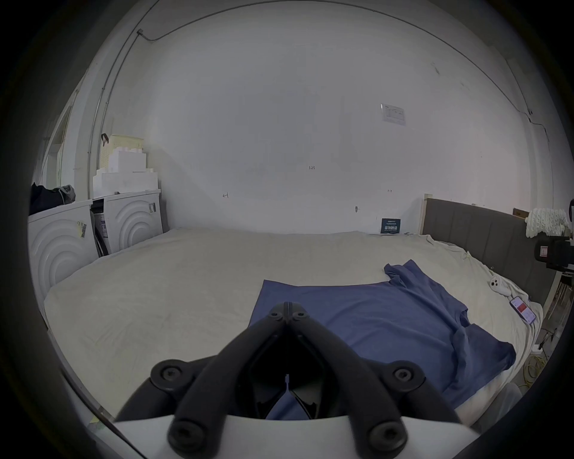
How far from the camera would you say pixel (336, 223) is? 1207 millimeters
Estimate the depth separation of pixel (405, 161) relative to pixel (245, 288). 555 millimeters
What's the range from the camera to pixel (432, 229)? 924 millimeters
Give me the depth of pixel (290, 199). 1192 millimeters
